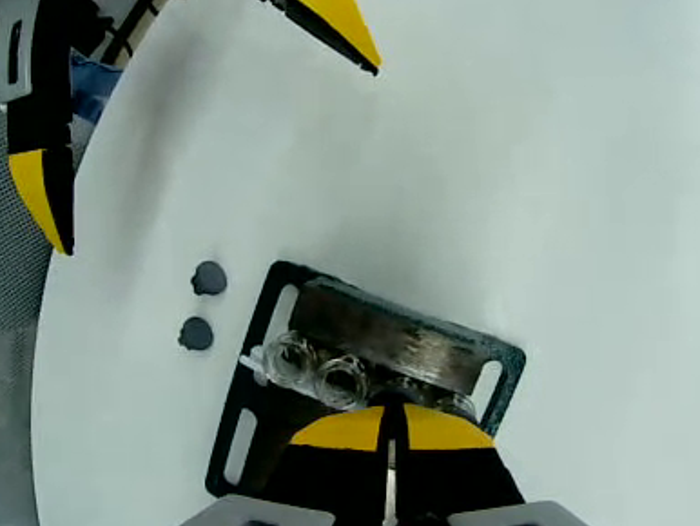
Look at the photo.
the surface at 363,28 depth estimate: 12 centimeters
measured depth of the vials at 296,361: 15 centimeters
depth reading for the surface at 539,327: 18 centimeters
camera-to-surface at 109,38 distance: 102 centimeters
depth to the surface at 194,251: 21 centimeters
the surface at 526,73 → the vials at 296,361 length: 20 centimeters
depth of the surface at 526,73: 19 centimeters
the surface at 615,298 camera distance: 17 centimeters
